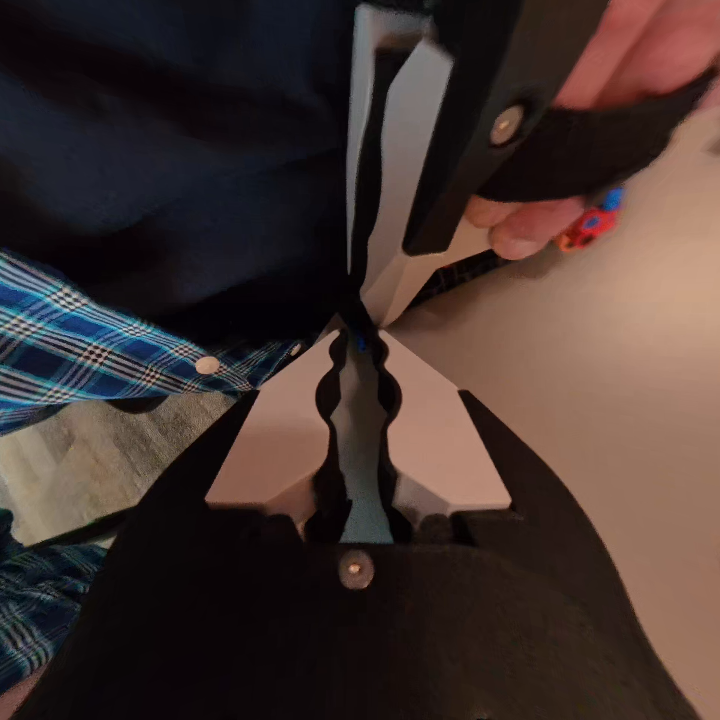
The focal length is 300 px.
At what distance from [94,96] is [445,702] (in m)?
0.159

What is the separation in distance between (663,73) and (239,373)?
199mm

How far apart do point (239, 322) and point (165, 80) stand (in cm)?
10.9

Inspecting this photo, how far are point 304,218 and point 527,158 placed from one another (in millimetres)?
101

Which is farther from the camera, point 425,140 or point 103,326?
point 103,326

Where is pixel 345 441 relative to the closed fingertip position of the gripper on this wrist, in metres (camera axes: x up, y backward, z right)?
(-0.057, -0.003, -0.008)

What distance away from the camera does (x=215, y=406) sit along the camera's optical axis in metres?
1.135

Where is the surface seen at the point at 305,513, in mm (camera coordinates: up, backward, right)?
(-36, -71, -13)

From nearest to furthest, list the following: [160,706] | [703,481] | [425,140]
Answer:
[160,706], [425,140], [703,481]

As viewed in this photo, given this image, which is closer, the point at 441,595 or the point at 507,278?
the point at 441,595

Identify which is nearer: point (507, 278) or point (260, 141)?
point (260, 141)

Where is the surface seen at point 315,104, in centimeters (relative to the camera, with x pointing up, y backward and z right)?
(9.9, -11.7, -1.7)

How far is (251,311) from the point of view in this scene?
0.175 meters

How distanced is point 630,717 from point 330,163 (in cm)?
17.0

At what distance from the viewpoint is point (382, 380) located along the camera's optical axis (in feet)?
0.348

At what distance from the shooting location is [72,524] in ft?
4.363

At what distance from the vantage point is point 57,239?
106 millimetres

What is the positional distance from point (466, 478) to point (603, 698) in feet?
0.114

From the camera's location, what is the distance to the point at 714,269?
116 millimetres

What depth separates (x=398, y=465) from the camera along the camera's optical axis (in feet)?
0.233

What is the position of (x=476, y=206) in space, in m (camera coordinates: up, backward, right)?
(0.045, -0.088, 0.034)

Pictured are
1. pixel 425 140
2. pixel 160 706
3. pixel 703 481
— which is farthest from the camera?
pixel 703 481

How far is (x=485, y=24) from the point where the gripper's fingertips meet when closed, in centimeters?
11.4

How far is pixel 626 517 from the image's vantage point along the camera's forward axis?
0.117m

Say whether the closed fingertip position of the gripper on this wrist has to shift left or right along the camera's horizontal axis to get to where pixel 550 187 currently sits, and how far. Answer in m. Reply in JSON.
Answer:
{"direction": "right", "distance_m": 0.044}

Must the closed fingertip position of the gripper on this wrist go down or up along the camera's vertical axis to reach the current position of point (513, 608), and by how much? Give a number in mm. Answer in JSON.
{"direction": "down", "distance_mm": 52}

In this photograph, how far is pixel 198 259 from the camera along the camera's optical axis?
0.436ft
